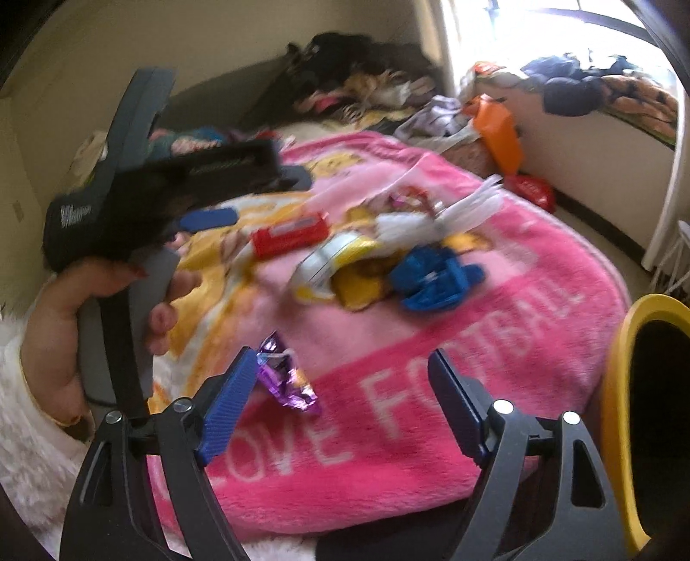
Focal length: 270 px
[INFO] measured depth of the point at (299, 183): 6.1in.
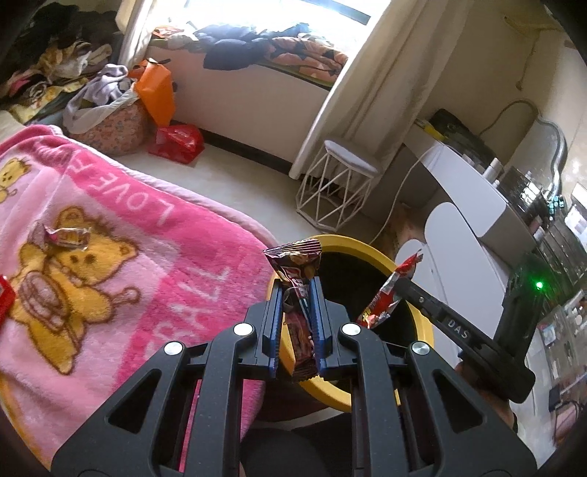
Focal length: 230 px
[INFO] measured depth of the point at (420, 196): 52.1in.
